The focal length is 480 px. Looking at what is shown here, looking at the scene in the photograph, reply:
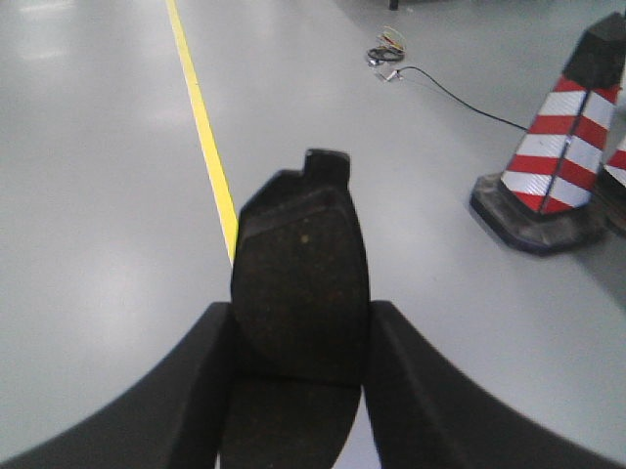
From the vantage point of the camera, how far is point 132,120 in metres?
2.109

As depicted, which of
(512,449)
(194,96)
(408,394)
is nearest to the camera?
(512,449)

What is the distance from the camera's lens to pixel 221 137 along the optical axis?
201.5 centimetres

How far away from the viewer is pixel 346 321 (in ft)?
0.425

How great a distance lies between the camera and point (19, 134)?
6.629ft

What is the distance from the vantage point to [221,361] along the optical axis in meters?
0.117

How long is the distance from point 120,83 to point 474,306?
6.296 feet

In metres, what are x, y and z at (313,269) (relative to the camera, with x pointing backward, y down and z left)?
(-0.125, 0.014, -0.004)

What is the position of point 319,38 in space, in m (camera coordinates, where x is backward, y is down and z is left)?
(-2.820, -1.022, -0.116)

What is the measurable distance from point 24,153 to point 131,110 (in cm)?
47.5

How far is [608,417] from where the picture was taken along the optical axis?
1127 millimetres

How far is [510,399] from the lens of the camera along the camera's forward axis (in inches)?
45.33

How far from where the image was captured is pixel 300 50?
2695 mm

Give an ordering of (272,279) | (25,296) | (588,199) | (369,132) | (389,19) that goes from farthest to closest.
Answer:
(389,19) > (369,132) > (588,199) > (25,296) > (272,279)

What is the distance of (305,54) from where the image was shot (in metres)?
2.660

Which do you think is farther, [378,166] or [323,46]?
[323,46]

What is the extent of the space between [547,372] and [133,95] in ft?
6.576

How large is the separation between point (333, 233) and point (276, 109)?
2.125 meters

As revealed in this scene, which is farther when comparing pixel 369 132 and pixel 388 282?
pixel 369 132

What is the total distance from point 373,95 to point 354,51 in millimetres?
511

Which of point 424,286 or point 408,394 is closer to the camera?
point 408,394

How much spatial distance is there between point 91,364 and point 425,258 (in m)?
0.988

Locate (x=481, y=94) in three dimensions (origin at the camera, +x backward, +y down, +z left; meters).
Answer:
(-2.322, -0.573, -0.874)
